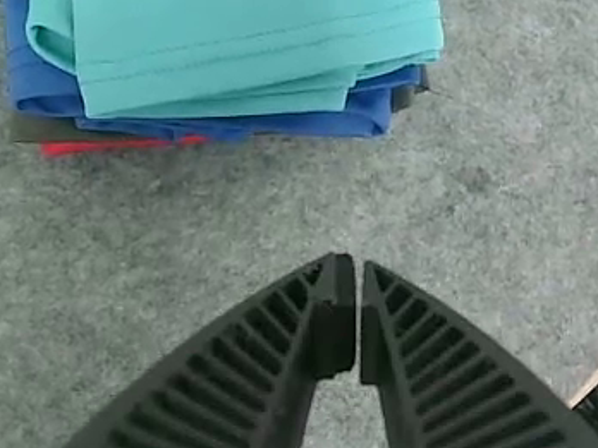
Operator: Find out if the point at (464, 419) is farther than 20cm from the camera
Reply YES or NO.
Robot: NO
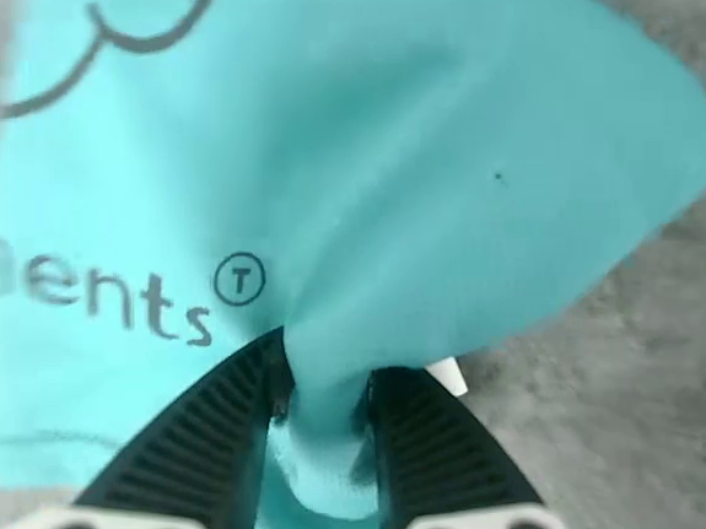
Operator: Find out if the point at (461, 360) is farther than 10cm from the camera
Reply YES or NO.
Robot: YES
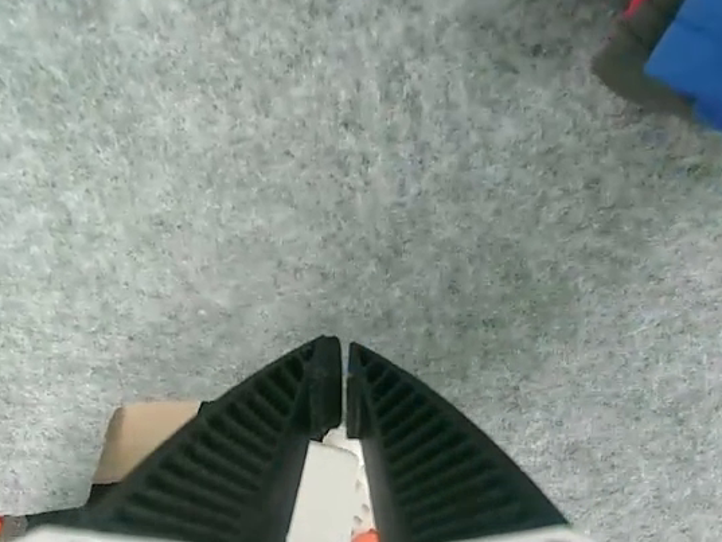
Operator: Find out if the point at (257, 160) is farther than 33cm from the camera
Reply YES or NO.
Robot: NO
